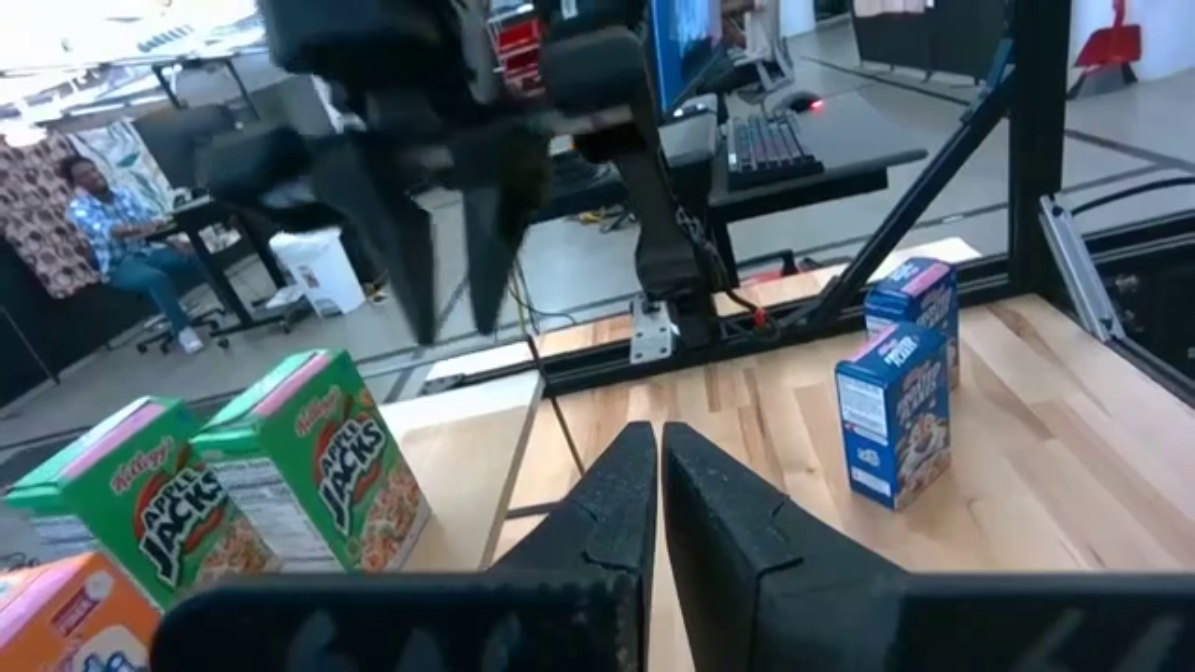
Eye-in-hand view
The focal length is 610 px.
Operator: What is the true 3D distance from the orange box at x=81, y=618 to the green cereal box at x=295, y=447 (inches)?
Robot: 3.9 inches.
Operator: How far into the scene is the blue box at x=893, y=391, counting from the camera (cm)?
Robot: 40.6 centimeters.
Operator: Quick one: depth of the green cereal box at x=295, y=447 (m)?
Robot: 0.286 meters.
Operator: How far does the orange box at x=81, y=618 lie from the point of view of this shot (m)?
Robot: 0.202 meters.
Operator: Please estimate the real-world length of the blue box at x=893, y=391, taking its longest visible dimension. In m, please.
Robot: 0.136 meters.
